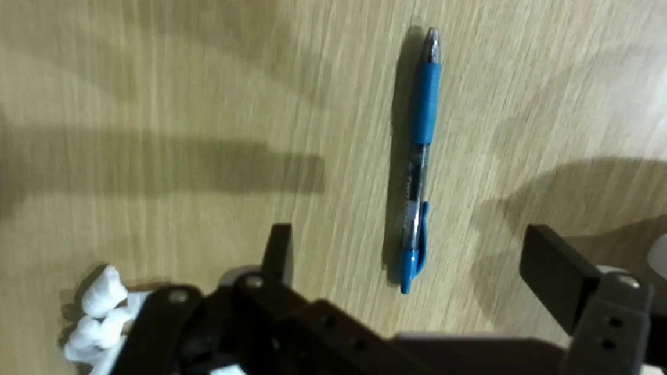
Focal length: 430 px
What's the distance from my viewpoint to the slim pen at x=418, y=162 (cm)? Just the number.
21.1
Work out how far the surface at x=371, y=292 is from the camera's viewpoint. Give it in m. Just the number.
0.245
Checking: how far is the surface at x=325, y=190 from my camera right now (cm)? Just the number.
22.4
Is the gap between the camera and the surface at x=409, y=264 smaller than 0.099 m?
nope
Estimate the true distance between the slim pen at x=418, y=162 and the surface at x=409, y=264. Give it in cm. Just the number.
5.7
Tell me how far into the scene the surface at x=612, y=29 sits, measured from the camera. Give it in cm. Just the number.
20.1
